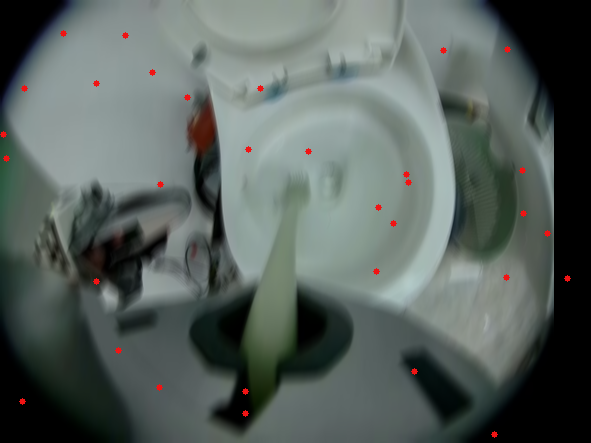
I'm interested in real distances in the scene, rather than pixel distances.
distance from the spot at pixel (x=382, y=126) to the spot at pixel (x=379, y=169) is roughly 8.3 cm
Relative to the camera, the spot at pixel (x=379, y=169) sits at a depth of 21.1 cm.
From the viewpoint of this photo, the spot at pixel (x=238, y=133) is 25.0 cm away.
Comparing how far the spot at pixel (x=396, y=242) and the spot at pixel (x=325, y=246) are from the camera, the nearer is the spot at pixel (x=396, y=242).
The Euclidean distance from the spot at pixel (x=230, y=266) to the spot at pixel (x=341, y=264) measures 54.5 cm.
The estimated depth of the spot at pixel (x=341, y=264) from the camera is 20.8 cm.
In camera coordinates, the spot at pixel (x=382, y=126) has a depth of 17.1 cm.
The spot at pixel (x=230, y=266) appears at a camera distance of 60.4 cm.
